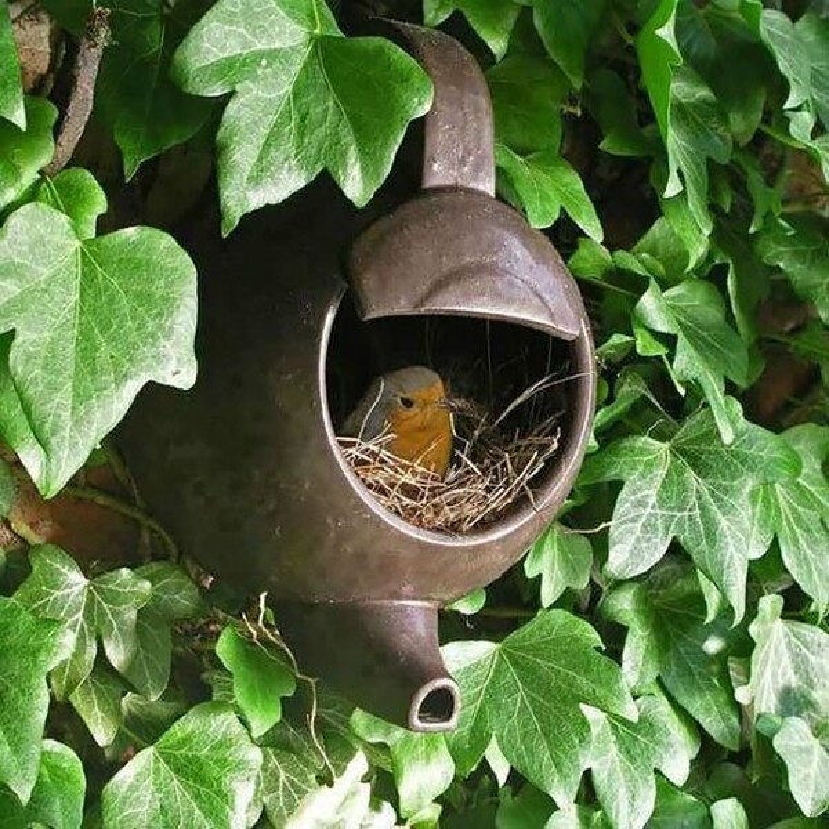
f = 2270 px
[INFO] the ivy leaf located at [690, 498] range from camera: 105.7 cm
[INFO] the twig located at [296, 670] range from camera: 97.0 cm
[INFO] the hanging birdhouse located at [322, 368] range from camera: 88.4 cm
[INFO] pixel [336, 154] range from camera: 86.7 cm
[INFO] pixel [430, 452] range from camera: 104.1 cm
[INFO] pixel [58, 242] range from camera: 85.0 cm
